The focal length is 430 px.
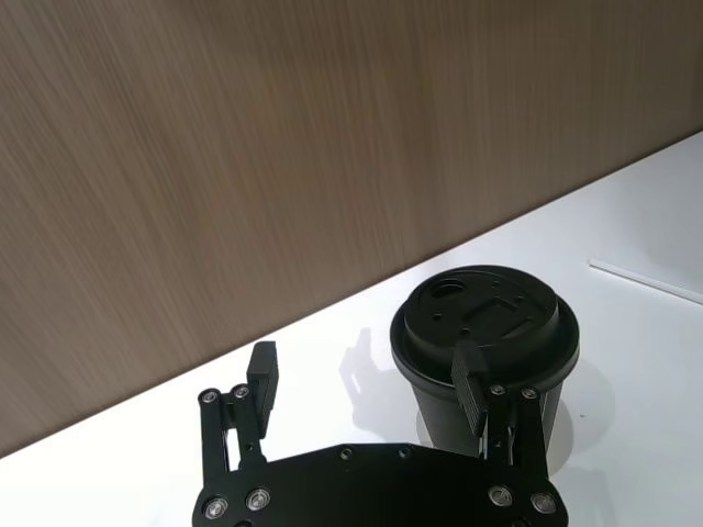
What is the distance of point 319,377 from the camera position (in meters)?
0.345

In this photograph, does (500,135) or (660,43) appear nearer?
(500,135)

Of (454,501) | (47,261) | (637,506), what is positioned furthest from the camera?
(47,261)

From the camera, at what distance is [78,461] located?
12.69 inches

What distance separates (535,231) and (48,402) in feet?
1.566

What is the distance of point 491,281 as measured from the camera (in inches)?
8.71

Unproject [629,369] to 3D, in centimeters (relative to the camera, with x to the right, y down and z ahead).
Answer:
(18.7, 6.9, 28.7)

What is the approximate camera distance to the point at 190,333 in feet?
1.224

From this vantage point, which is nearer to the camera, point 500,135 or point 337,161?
point 337,161

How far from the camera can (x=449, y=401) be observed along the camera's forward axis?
0.622 feet

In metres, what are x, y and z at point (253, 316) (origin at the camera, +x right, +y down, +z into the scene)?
(-0.089, 0.047, 0.395)

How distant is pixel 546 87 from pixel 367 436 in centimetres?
38.7

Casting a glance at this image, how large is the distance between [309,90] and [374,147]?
0.252 ft

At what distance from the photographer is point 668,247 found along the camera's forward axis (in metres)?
0.393

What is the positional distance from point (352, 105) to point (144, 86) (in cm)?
15.7

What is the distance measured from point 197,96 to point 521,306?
0.840 feet

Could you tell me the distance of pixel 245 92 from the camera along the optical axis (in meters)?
0.318

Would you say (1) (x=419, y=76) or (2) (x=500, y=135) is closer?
(1) (x=419, y=76)

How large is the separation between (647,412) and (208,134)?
344 millimetres

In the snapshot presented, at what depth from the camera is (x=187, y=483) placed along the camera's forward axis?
0.946ft

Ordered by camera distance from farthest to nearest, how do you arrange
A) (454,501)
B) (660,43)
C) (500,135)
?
(660,43) > (500,135) > (454,501)

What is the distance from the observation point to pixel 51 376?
0.333 meters

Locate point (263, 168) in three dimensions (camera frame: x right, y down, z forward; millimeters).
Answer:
(-70, -78, 346)
